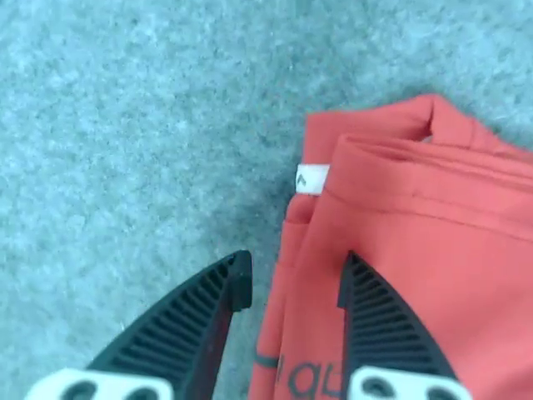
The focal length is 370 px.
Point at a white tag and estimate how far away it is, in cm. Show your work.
Pixel: (311, 177)
Opposite edges: (295, 179), (325, 180)
Apparent span = sqrt((325 - 295)^2 + (180 - 179)^2) = 30 px
Physical span ≈ 1.1 cm
Distance from the camera = focal length * physical span / apparent span = 370 * 1.1 / 30 = 13.6 cm
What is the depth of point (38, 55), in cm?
14.9
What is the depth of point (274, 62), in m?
0.153
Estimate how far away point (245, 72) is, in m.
0.153
